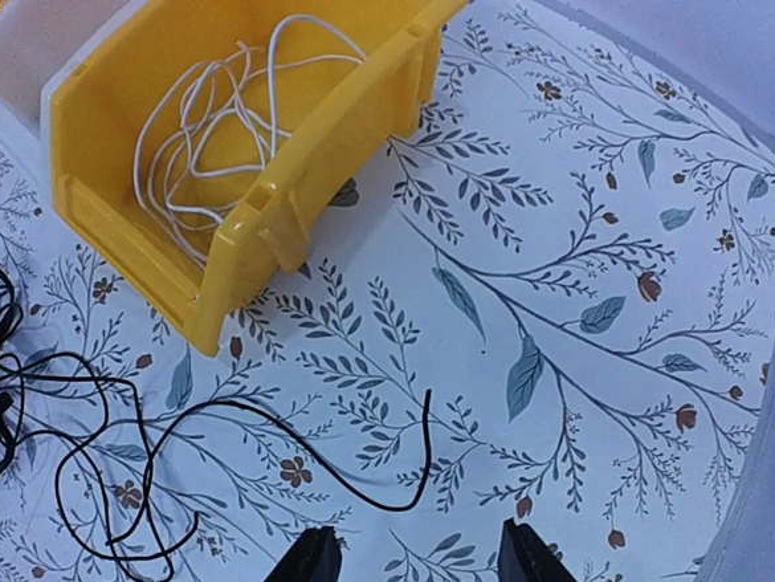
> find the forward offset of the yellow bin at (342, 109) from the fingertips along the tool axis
About 9.5 centimetres, forward only.
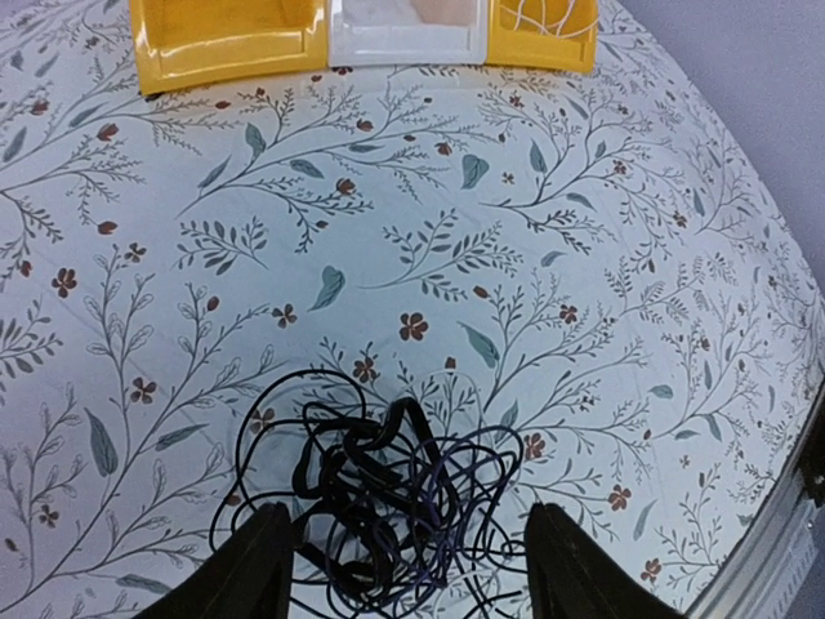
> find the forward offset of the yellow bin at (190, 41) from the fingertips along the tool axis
About 19.3 centimetres, forward only.
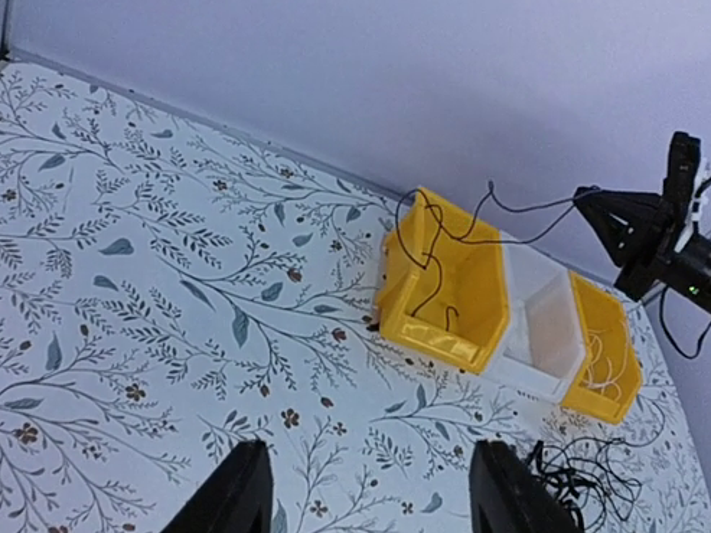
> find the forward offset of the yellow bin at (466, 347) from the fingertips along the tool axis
About 31.0 centimetres, forward only.
